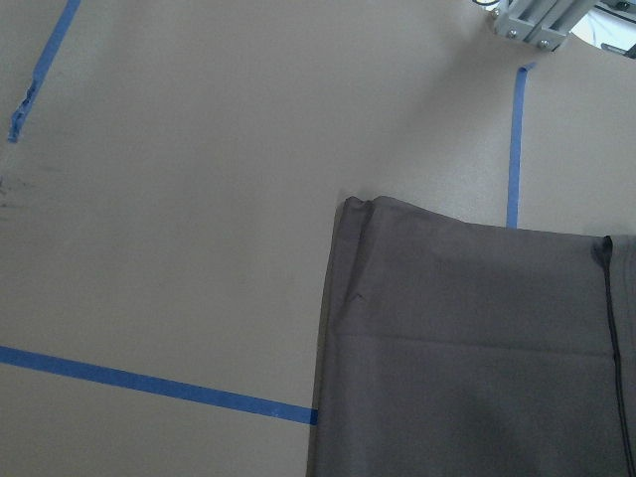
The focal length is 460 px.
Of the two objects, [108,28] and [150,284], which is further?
[108,28]

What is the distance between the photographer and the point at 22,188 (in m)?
0.330

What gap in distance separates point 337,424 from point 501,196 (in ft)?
0.770

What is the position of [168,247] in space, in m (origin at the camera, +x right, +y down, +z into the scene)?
(-0.109, 0.005, 0.336)

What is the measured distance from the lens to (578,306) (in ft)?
1.242

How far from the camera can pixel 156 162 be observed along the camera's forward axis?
0.354 m

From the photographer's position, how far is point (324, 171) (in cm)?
37.7

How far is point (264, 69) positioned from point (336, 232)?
15.6 cm

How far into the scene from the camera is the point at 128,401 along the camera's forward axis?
0.988ft

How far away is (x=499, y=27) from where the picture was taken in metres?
0.445

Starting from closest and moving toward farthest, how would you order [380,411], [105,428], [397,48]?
[105,428], [380,411], [397,48]

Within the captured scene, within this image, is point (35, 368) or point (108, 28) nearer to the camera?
point (35, 368)

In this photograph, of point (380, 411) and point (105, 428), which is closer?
point (105, 428)

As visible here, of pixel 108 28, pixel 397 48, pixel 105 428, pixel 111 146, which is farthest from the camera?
pixel 397 48

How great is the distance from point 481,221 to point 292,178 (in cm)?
16.2

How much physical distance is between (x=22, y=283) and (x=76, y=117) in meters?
0.131

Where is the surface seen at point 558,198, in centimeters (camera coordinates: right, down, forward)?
(21.3, -3.8, 41.0)

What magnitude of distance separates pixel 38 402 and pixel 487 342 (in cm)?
31.5

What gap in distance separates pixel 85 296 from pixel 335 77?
26.8cm

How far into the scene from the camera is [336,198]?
0.372 metres

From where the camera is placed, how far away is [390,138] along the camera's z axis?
0.397 m

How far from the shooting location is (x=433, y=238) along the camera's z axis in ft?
1.228

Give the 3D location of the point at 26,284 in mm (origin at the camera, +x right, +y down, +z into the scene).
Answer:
(-197, 29, 312)
